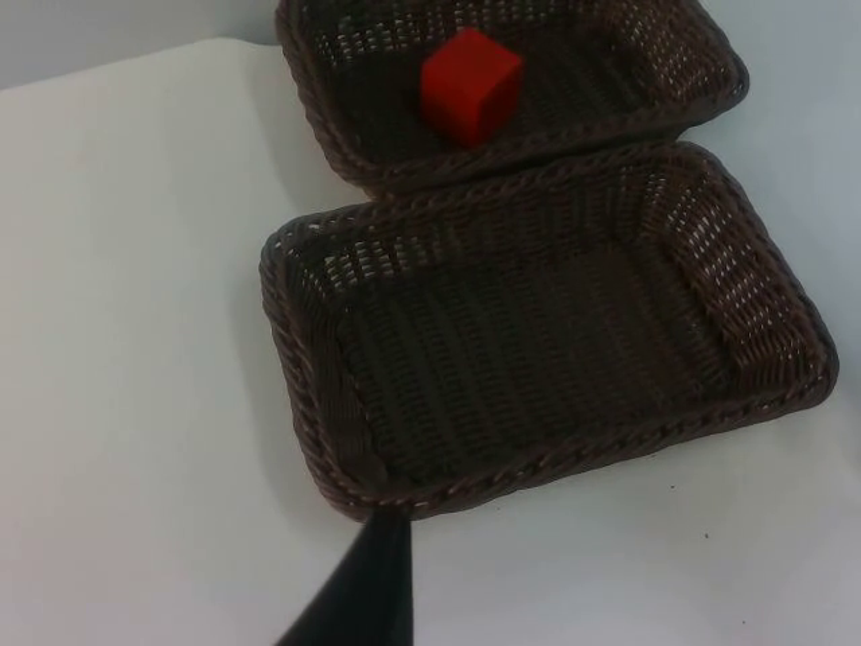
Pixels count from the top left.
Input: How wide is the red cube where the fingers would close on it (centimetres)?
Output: approximately 7.3 cm
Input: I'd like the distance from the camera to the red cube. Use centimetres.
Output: approximately 54.0 cm
